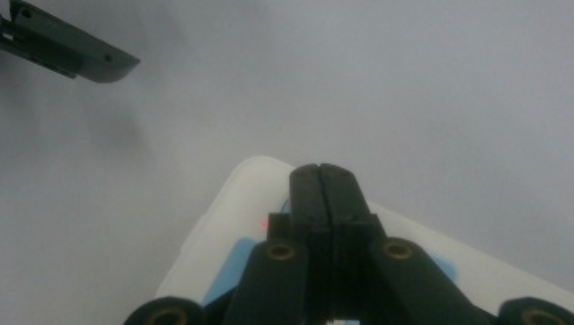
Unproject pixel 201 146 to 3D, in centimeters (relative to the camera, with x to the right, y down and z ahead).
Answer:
(-4.0, -0.8, 16.6)

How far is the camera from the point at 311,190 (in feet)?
0.312

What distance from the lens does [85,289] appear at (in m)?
0.137

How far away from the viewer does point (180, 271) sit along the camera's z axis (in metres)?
0.114

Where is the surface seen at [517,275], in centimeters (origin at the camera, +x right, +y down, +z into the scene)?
(7.7, 3.8, 11.6)

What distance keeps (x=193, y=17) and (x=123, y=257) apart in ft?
0.443

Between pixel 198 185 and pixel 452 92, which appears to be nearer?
pixel 198 185

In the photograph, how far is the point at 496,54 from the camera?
192 mm

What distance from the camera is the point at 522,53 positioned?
0.194 metres

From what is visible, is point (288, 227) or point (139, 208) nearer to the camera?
point (288, 227)

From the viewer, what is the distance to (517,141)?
0.558 ft

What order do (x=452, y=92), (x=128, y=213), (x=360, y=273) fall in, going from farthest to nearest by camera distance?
(x=452, y=92) → (x=128, y=213) → (x=360, y=273)

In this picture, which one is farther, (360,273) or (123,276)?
(123,276)

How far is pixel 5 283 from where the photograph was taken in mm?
137

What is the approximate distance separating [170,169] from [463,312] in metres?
0.135

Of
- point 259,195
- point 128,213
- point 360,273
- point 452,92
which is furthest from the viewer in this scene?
point 452,92

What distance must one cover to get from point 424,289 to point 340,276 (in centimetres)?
2.4

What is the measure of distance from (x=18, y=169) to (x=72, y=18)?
0.306 feet

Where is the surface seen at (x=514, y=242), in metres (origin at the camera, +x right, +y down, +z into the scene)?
(0.096, 0.034, 0.149)

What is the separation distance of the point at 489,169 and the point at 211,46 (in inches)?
6.00

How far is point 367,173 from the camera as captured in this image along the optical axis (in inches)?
6.35

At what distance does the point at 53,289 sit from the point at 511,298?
166 millimetres

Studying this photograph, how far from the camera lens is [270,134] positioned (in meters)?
0.169
